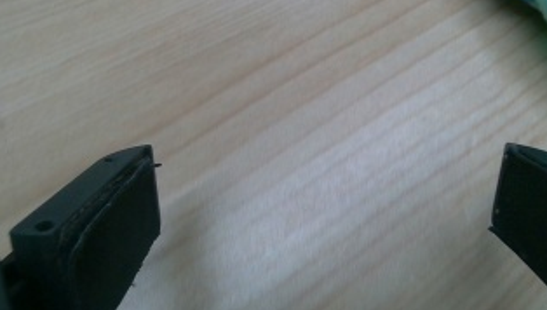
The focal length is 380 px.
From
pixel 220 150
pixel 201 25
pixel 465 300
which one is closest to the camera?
pixel 465 300

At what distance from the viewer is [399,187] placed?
0.116 metres

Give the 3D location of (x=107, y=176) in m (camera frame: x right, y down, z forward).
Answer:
(-0.032, 0.004, 0.074)

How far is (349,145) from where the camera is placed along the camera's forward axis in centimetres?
12.2

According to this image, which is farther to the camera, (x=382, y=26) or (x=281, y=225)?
(x=382, y=26)

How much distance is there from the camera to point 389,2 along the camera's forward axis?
0.473 feet

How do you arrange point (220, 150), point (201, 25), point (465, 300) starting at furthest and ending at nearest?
point (201, 25)
point (220, 150)
point (465, 300)

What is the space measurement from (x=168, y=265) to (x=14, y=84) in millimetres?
89

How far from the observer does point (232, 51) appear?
0.454 feet

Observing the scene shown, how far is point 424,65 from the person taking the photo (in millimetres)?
133

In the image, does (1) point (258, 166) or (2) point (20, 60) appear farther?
(2) point (20, 60)

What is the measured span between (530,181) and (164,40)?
4.90 inches

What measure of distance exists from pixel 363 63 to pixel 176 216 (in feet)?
0.270

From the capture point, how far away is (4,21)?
5.86 inches

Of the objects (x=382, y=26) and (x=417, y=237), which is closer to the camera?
(x=417, y=237)

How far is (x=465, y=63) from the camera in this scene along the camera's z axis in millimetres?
132

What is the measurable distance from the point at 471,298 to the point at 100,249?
9.5cm

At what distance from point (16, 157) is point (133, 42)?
0.056 m

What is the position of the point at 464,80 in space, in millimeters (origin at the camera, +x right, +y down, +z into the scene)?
(67, -26, 129)

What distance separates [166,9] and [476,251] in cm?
13.8

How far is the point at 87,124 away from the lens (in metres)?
0.129

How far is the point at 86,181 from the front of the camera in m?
0.073

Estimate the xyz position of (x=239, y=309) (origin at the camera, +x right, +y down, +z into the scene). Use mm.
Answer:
(-9, 42, 106)
